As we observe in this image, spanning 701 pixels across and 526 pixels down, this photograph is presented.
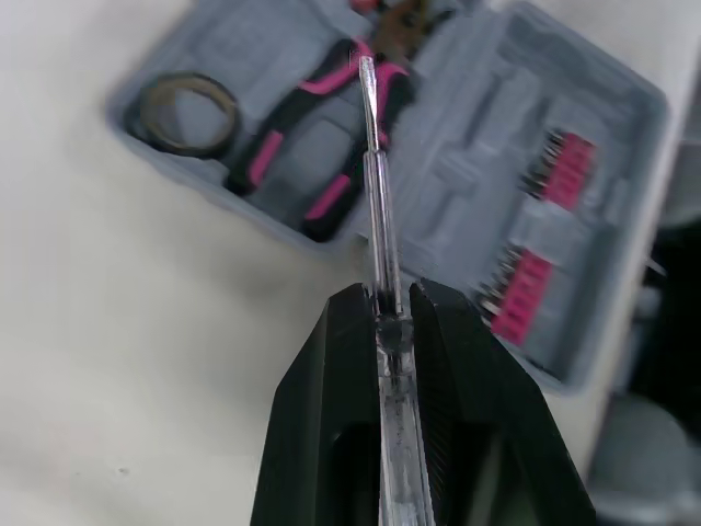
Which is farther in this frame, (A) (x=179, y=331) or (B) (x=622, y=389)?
(B) (x=622, y=389)

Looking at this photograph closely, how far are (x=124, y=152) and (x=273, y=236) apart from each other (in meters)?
0.08

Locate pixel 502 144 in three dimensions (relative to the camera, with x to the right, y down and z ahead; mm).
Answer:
(82, -64, 234)

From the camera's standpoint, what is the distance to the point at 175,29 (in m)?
0.21

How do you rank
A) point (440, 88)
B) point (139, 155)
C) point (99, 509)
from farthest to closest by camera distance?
point (440, 88)
point (139, 155)
point (99, 509)

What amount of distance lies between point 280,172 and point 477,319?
0.477 ft

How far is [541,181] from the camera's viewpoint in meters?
0.23

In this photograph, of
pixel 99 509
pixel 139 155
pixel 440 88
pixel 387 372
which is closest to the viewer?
pixel 387 372

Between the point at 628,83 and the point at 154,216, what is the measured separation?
10.75 inches

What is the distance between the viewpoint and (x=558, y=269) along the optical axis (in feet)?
0.74

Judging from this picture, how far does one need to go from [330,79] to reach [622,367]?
0.677 ft

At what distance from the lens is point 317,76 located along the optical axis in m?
0.21

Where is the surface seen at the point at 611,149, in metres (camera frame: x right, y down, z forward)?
(0.152, -0.065, 0.250)

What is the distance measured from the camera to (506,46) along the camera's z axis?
254 mm

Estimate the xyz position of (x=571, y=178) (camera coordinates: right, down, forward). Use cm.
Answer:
(11.8, -4.5, 23.0)

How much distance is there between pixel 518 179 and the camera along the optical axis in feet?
0.75

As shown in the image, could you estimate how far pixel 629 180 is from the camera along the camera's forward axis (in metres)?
0.25

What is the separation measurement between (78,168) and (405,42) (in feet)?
0.56

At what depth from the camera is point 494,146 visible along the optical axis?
0.764 ft

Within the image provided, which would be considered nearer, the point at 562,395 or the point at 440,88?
the point at 562,395

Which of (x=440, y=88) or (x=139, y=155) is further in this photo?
(x=440, y=88)

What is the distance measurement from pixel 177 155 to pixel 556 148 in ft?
0.64

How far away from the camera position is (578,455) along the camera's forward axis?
0.672 ft
